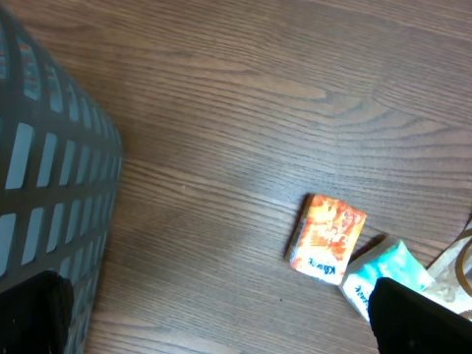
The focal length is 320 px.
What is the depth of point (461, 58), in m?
0.331
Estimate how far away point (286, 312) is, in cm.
33.2
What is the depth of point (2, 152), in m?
0.110
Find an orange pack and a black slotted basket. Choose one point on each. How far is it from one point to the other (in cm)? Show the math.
Orange pack: at (330, 221), depth ≈ 30.6 cm
Black slotted basket: at (14, 157), depth ≈ 11.8 cm
Gap across the image ≈ 19.0 cm
Depth gap = 30.6 - 11.8 = 18.8 cm
Total distance = √(gap across the image² + depth gap²) = √(19.0² + 18.8²) = 26.7 cm
